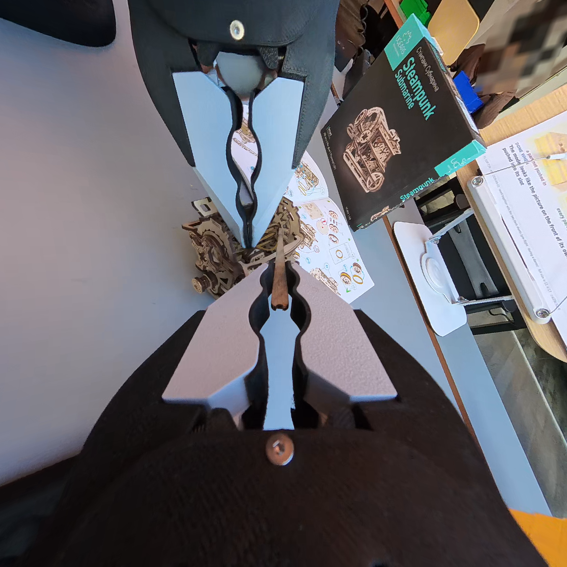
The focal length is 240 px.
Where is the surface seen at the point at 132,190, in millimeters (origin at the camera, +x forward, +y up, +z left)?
(205, 80, 130)

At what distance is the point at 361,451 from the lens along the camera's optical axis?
1.96 inches

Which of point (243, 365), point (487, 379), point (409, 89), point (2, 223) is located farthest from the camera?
point (487, 379)

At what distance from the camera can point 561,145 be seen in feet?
0.988

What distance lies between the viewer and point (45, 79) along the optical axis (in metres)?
0.195

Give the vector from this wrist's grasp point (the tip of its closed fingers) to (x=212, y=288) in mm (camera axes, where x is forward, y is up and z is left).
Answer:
(36, -17, 55)

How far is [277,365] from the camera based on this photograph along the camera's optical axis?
22.9 cm

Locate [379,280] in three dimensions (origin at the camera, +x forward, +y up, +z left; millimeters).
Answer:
(372, 5, -150)

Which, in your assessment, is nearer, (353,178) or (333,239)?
(333,239)

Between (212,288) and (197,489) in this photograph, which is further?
(212,288)

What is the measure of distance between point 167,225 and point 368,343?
0.200 meters

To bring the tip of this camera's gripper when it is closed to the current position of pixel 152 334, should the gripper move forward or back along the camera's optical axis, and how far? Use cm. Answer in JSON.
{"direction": "forward", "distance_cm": 2.6}

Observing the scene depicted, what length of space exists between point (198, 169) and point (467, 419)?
51.1 centimetres

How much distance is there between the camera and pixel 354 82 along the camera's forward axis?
19.29 inches

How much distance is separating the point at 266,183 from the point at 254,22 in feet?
0.217

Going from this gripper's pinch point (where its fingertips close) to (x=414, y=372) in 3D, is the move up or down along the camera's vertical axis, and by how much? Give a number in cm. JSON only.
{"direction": "down", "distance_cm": 4.0}

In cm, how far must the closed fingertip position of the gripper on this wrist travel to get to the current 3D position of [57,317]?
14.8

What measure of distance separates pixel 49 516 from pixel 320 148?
47.8 cm

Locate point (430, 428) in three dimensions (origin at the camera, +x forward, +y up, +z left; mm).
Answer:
(57, -35, -35)

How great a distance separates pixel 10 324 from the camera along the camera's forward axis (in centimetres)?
14.1

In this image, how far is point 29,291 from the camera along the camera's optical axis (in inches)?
5.89

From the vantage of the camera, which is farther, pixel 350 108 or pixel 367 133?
pixel 350 108

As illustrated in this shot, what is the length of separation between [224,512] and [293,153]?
0.149 m

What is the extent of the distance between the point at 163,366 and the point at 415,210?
616 mm

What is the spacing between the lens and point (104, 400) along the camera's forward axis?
6.02 inches

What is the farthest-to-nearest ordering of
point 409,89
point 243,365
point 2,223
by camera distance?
1. point 409,89
2. point 2,223
3. point 243,365

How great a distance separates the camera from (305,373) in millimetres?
71
